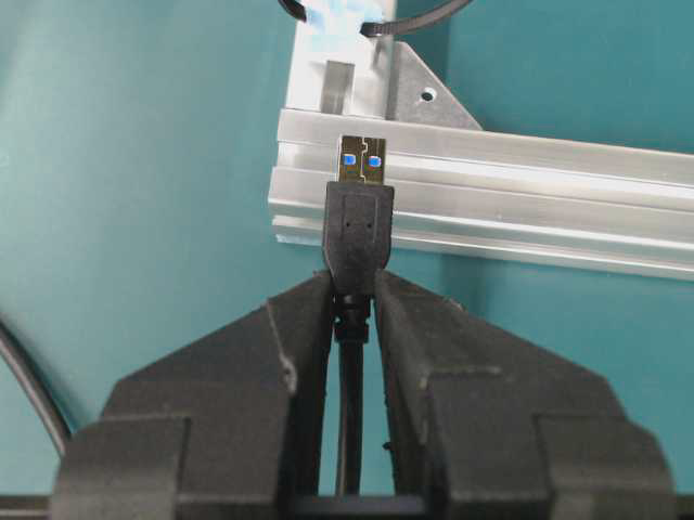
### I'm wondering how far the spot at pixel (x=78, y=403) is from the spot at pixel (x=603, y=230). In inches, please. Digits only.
6.3

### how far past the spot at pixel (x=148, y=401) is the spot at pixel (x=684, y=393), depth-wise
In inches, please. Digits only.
5.4

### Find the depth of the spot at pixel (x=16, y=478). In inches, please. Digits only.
7.8

